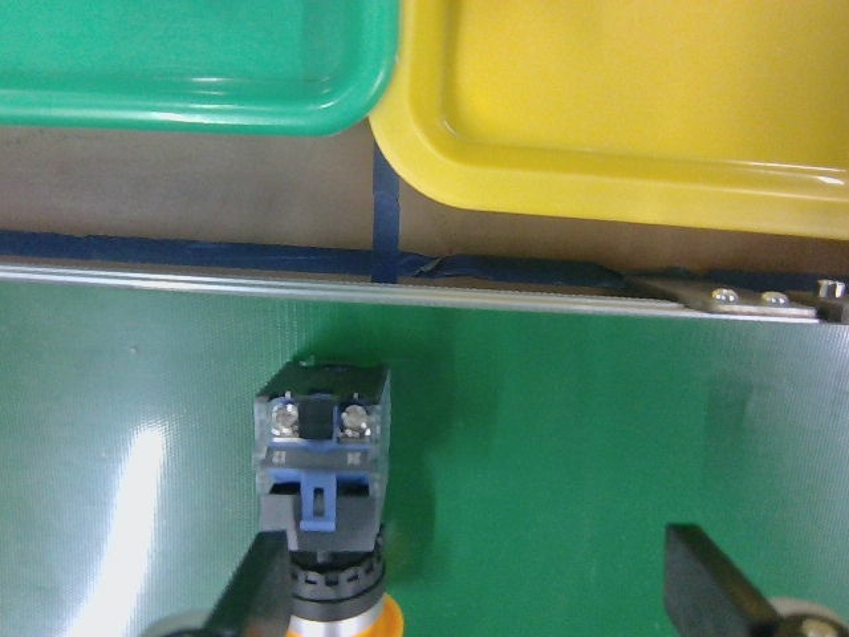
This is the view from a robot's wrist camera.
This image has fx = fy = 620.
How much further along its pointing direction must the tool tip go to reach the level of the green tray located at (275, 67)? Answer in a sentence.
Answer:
The approach-axis offset between the TCP and the green tray located at (275, 67) is 7.1 cm.
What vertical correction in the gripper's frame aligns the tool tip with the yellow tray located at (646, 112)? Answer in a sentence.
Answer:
In the tool frame, the vertical correction needed to align with the yellow tray located at (646, 112) is 12.5 cm up.
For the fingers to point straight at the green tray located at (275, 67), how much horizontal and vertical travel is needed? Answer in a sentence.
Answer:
Getting the TCP in line with the green tray located at (275, 67) takes 6.5 cm left and 13.9 cm up.
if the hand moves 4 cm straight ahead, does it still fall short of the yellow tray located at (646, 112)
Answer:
yes
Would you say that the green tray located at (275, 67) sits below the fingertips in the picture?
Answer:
No.
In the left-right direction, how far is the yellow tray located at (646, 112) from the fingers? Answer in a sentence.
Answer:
The side-to-side move that centers the gripper on the yellow tray located at (646, 112) is 6.7 cm right.
